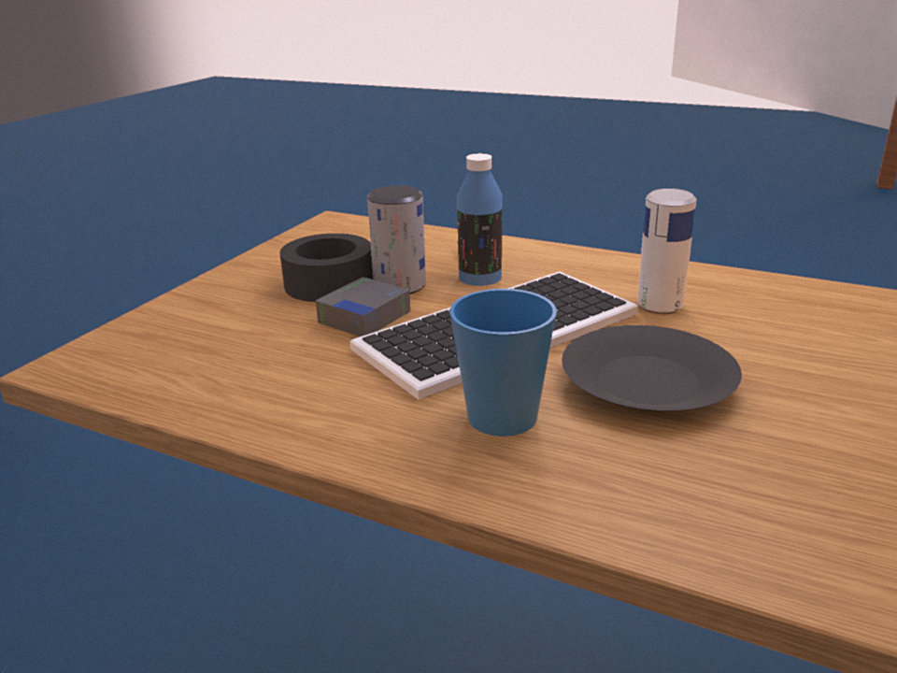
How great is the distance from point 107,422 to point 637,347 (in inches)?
20.80

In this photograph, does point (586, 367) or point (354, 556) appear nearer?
point (586, 367)

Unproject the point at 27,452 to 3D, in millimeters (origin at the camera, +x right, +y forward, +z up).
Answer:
(-932, 1742, -258)

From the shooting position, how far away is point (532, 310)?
702 mm

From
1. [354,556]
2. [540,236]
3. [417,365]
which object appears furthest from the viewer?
[540,236]

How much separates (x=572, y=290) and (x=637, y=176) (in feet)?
9.235

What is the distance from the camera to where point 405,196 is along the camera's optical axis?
0.920 meters

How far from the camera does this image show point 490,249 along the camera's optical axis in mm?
968

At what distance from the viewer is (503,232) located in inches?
115.92

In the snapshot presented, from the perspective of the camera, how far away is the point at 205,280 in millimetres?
1027

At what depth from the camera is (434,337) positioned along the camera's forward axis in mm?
826

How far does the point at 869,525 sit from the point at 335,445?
0.423 m

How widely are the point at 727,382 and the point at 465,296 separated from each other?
25.7 centimetres

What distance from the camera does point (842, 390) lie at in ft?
2.440

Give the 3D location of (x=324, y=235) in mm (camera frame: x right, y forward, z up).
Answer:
(-162, 1030, 133)

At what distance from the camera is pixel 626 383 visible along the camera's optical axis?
2.484 ft

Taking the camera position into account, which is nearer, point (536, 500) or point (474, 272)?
point (536, 500)

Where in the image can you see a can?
[397,236]
